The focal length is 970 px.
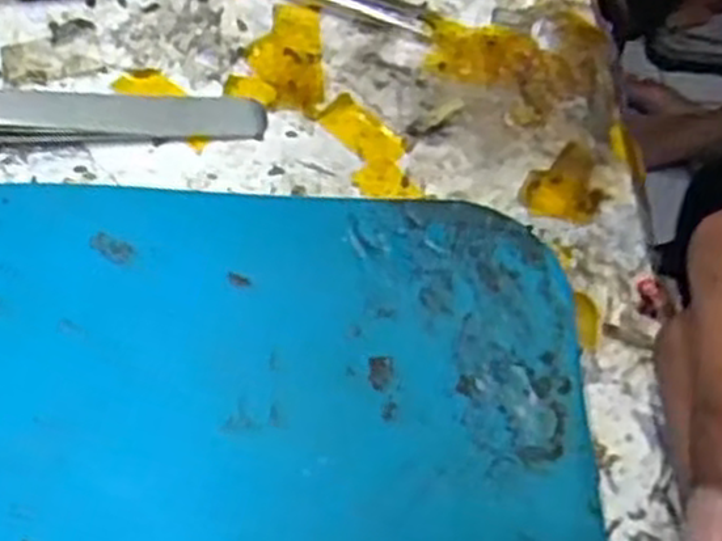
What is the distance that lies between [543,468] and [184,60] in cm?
11.1

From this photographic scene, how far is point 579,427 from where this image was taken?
17.3cm

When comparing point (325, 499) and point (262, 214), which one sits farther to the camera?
point (262, 214)

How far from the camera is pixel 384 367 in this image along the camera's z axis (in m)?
0.174

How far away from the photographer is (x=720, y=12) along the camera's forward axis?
54.89 inches

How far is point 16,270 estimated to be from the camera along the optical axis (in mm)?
174

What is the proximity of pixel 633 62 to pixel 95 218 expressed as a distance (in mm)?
1336

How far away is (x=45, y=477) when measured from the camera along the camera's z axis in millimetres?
156

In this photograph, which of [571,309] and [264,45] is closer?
[571,309]

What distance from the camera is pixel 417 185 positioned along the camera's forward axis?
0.646 feet

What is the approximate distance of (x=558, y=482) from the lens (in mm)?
168

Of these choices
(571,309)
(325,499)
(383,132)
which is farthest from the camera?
(383,132)

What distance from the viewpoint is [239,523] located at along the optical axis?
0.516 feet

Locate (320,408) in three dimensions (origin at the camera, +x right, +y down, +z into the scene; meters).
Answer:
(-0.007, 0.024, 0.169)

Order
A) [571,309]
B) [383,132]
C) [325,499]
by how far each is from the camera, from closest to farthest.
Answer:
[325,499] < [571,309] < [383,132]

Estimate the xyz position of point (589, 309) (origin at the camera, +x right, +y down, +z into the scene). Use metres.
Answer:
(0.041, 0.007, 0.186)

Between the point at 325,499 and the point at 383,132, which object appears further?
the point at 383,132

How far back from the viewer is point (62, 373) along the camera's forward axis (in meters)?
0.166

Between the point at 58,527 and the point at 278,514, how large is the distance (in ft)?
0.117

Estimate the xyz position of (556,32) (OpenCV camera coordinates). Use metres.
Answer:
(0.042, -0.053, 0.223)

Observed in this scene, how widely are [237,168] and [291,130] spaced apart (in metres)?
0.015

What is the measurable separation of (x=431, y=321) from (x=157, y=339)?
0.050 meters

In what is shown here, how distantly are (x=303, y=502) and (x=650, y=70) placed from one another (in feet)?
4.503
